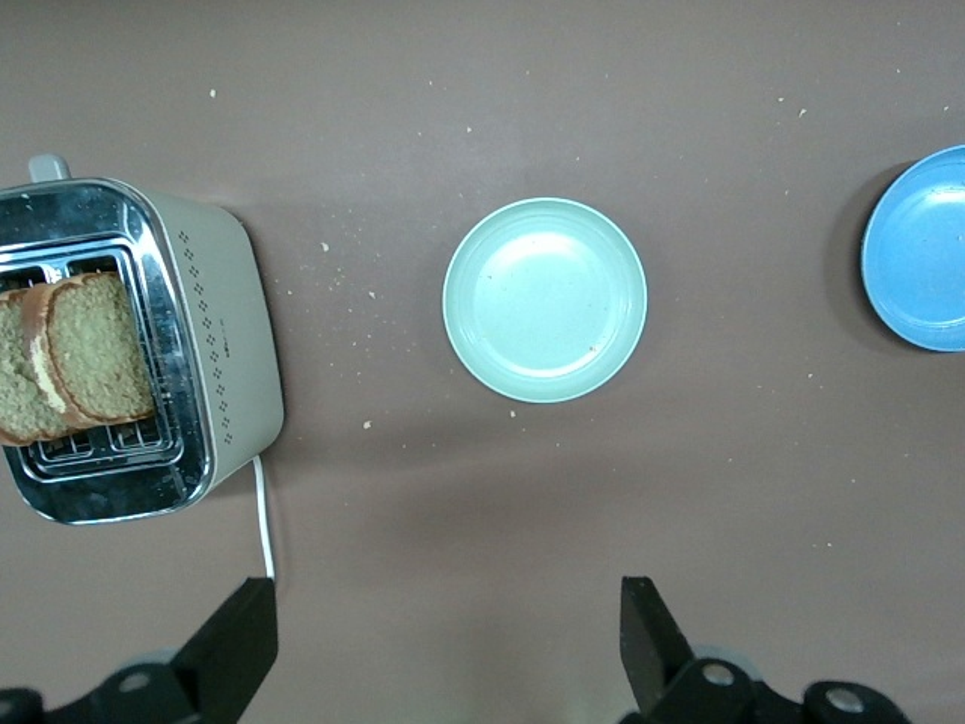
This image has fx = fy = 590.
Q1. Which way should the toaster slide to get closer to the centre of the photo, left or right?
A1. right

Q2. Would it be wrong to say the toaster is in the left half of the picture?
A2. no

